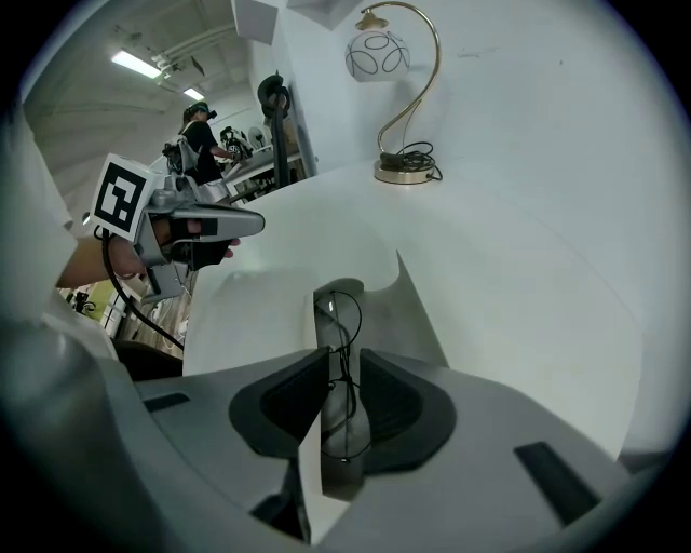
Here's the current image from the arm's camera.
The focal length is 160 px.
(1) Which has the larger distance to the camera, the spot at pixel (484, 279) or the spot at pixel (431, 148)?
Options: the spot at pixel (431, 148) | the spot at pixel (484, 279)
Solution: the spot at pixel (431, 148)
(2) Could you estimate how far the spot at pixel (252, 260) is from the camera?
Options: 4.4 inches | 9.3 inches
Solution: 9.3 inches
(3) How far off is the spot at pixel (216, 213) from whoever took this picture?
Options: 2.0 inches | 9.6 inches | 3.3 inches | 5.6 inches
Solution: 5.6 inches
